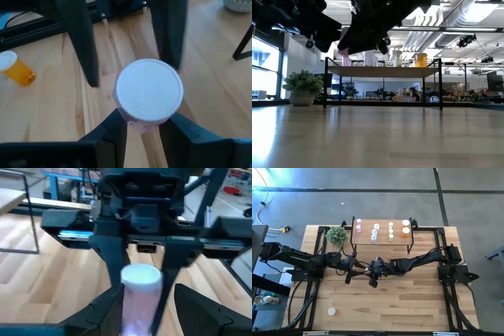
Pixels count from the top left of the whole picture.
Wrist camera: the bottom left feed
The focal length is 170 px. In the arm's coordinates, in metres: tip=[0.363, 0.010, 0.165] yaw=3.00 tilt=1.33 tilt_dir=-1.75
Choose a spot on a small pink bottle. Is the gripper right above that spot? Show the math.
Small pink bottle: at (138, 308)
Spot straight below the gripper: (150, 295)
Gap right in the picture ≈ -0.006 m
Gap up in the picture ≈ 0.001 m
Picture right, in the arm's axes = (cos(yaw), sin(yaw)) = (cos(3.00), sin(3.00)) = (-0.990, 0.141)
Picture up, in the arm's axes = (-sin(yaw), cos(yaw)) = (-0.141, -0.990)
Move = gap right · picture right + gap up · picture up = -0.006 · (-0.990, 0.141) + 0.001 · (-0.141, -0.990) = (0.006, -0.002) m
Goal = tip + move = (0.363, 0.010) + (0.006, -0.002) = (0.369, 0.008) m
Distance to move = √(0.006² + (-0.002)²) = 0.006 m
Lined up (within 0.02 m)? 0.006 < 0.02, so yes
